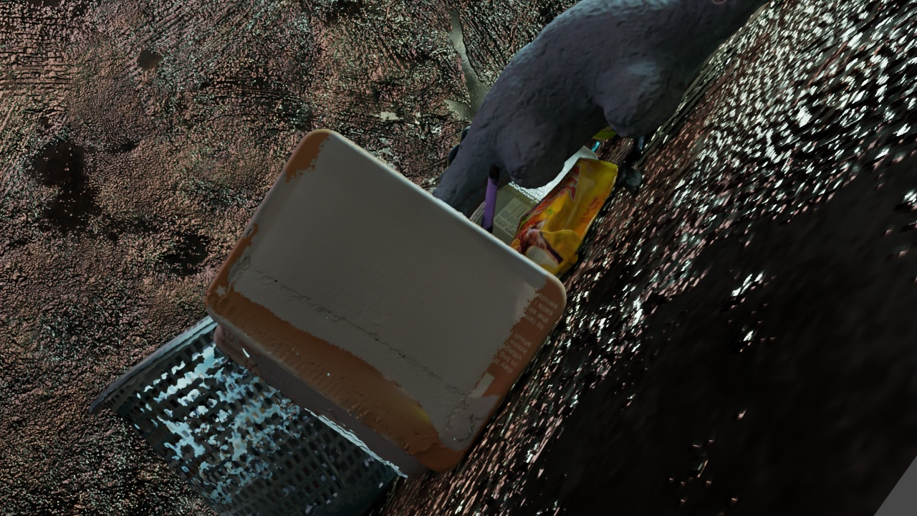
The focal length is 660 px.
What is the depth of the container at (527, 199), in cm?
67.2
